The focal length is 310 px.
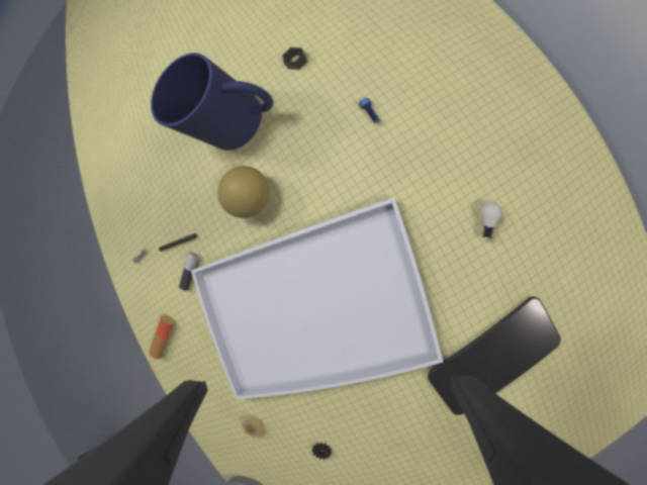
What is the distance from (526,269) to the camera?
0.894 ft

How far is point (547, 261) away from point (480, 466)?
0.27 m

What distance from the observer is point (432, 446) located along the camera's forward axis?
30.1cm

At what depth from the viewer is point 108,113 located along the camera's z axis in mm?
431

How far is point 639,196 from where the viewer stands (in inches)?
11.98

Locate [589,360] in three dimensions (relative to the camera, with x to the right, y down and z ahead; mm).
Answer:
(310, 137, 248)

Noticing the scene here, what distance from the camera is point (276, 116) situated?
0.34 m

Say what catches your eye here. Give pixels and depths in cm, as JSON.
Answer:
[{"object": "ball", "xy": [244, 192], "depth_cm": 29.6}, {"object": "bulb", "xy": [489, 217], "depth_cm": 26.5}, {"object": "battery", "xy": [188, 270], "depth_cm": 36.5}, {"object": "mug", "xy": [216, 108], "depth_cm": 26.8}, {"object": "gear", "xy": [320, 448], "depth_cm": 32.9}, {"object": "bolt", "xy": [369, 109], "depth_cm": 30.3}]

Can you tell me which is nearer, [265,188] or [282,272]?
[265,188]

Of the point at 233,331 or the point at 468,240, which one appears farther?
the point at 233,331

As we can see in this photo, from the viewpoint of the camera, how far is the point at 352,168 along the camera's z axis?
31.9cm

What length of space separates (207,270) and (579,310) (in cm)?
44.3

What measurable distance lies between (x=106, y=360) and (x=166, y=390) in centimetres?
191.0

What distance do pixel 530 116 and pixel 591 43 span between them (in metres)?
0.19

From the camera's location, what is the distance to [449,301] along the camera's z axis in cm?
29.6

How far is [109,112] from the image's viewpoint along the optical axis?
1.412ft

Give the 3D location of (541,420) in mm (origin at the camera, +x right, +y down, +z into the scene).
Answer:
(261, 214, 263)

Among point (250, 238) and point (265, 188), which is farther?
point (250, 238)
